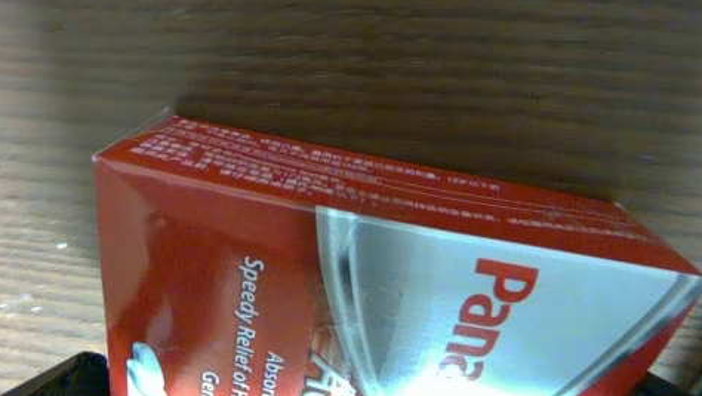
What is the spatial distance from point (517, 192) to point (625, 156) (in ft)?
0.07

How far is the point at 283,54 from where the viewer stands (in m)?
0.09

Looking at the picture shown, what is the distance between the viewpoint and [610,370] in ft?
0.24

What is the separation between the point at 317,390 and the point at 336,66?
57mm

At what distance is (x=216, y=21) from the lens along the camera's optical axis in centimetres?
8.6

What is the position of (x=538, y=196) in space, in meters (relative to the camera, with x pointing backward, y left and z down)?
(-0.089, -0.034, 0.000)

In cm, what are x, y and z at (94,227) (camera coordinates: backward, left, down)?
(-10.6, 5.8, 0.7)

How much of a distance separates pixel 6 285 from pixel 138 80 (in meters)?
0.07

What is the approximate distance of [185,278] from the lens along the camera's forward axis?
2.79 inches

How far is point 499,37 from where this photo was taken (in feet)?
0.28

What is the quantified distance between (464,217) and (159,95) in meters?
0.06

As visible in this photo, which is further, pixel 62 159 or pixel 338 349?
pixel 62 159

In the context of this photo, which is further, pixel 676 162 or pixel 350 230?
pixel 676 162

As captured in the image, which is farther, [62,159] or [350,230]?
[62,159]

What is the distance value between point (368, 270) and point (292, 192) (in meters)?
0.02

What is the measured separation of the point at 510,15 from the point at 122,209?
0.229 feet

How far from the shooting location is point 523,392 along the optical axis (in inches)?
3.03

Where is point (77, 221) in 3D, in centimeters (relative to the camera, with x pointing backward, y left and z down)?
(-10.5, 6.2, 0.5)

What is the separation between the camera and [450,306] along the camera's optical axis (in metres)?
0.07

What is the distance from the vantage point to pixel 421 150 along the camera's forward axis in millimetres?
94

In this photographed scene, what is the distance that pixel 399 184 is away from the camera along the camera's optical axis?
0.08 metres
